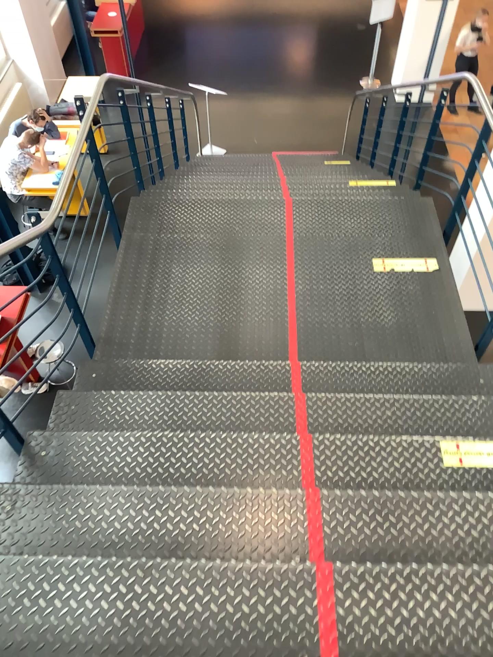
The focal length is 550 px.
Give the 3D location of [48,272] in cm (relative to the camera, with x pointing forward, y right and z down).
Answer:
(255, -92, -23)

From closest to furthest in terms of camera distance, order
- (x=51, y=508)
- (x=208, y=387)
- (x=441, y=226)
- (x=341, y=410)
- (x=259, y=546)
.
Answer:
(x=259, y=546)
(x=51, y=508)
(x=341, y=410)
(x=208, y=387)
(x=441, y=226)

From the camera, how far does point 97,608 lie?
4.95ft

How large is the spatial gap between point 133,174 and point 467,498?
3520 mm

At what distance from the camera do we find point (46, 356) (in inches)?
98.2

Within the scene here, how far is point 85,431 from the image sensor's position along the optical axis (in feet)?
7.62

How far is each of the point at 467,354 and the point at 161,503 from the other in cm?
194

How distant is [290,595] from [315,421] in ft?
3.16

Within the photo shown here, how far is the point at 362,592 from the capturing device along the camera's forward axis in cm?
155

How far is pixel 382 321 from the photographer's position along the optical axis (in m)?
3.23

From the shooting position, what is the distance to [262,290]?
11.1 ft

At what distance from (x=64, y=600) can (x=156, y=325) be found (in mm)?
1836

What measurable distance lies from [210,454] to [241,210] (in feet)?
7.09

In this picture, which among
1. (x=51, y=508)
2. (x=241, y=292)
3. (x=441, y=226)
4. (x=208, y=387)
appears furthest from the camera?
(x=441, y=226)

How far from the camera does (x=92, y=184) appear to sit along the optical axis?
10.8 feet

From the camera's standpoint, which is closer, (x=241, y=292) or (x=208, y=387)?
(x=208, y=387)

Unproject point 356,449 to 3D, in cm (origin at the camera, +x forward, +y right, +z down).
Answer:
(221, 45, 52)

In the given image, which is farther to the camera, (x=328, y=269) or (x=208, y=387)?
(x=328, y=269)

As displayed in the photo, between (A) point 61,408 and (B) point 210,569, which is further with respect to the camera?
(A) point 61,408

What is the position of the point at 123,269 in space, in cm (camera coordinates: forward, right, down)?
(350, -78, -33)

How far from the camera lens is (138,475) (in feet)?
6.72

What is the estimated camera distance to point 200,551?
68.3 inches

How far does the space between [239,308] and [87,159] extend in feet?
4.07
